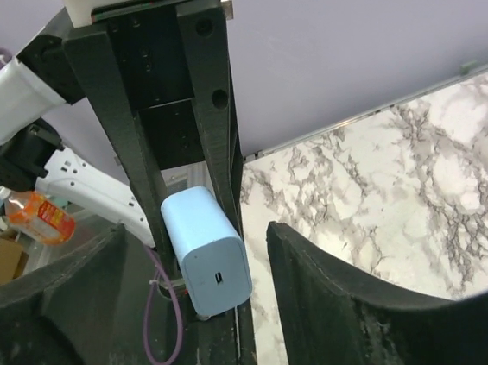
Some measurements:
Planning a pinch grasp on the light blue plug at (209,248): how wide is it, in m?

0.025

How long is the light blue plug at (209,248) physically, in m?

0.056

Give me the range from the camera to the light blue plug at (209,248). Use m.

0.130

